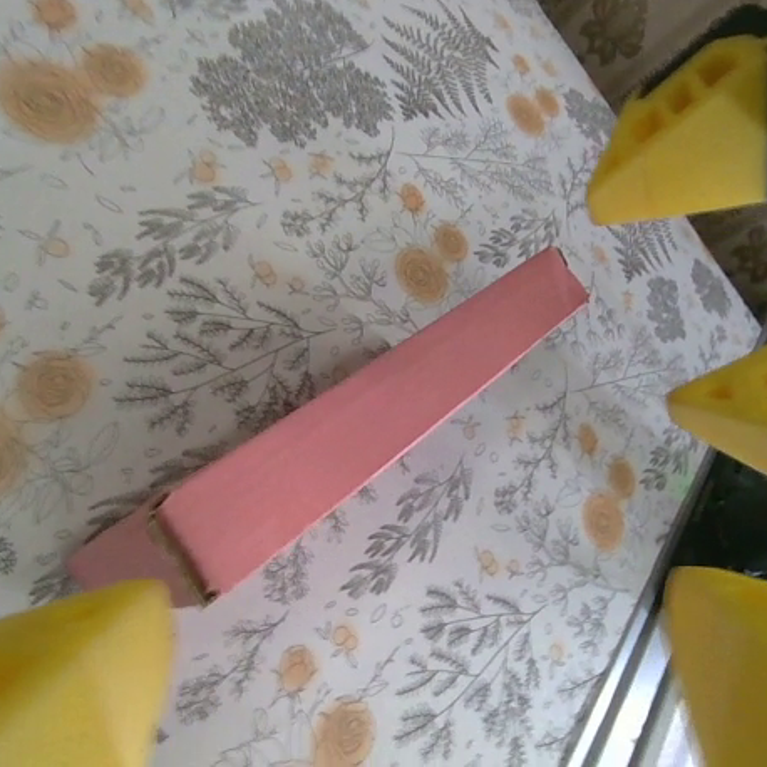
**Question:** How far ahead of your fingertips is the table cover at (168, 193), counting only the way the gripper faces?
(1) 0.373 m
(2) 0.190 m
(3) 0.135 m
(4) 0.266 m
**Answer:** (4) 0.266 m

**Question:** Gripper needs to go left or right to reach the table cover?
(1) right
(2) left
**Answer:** (2) left

